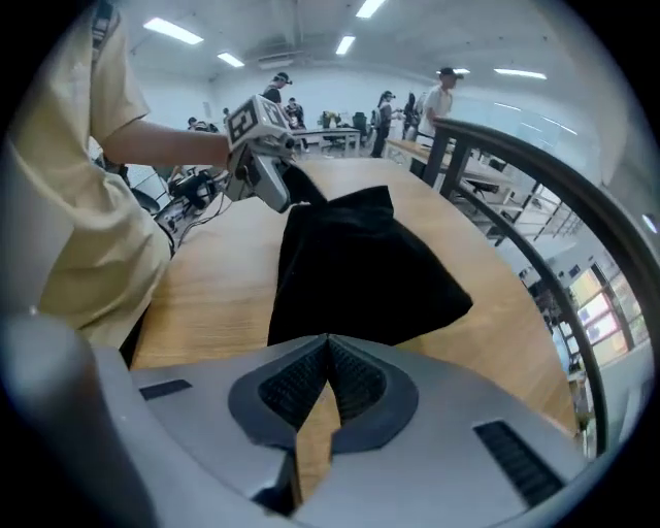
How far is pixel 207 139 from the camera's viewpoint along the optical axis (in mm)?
192

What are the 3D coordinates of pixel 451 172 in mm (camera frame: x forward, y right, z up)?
(469, 478, 340)

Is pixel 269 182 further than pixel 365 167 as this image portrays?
No

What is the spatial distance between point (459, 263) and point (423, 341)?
0.598 ft

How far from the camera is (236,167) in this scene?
0.177m

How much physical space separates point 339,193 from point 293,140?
24.7cm

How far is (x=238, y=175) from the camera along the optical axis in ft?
0.603

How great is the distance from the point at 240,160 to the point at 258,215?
214 mm

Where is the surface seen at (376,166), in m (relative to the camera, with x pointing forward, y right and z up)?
(0.604, 0.209, 0.406)

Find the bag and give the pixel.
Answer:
[361, 268]

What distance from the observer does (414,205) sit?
1.260ft

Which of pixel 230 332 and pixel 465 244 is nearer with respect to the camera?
pixel 230 332

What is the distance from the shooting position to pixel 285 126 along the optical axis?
0.196 m

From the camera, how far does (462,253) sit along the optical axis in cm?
26.7

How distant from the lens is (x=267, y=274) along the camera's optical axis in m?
0.251

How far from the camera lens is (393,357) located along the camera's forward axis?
7.2cm

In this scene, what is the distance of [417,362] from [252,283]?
0.246m

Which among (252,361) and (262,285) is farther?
(262,285)
